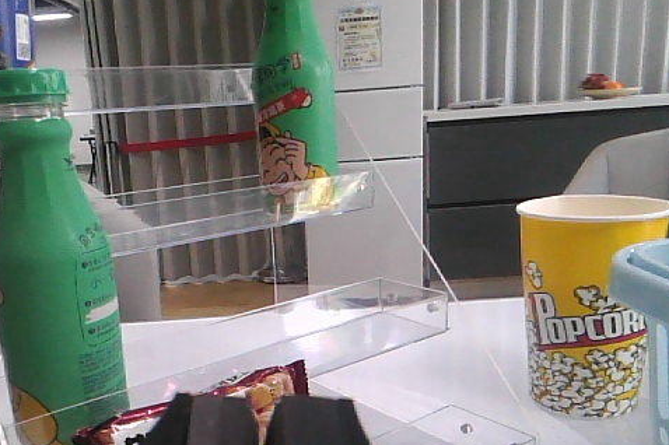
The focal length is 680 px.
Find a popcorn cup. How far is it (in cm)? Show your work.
Pixel: (588, 298)
Endpoints: (590, 419), (596, 195)
Size in pixels = √((596 − 590)² + (419 − 195)²) = 224 px
Actual size ≈ 20.0 cm
Distance from the camera = focal length × actual size ÷ size in pixels = 680 × 20.0 ÷ 224 = 60.7 cm
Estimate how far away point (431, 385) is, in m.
0.684
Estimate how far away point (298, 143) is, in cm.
53.5
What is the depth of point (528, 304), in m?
0.605
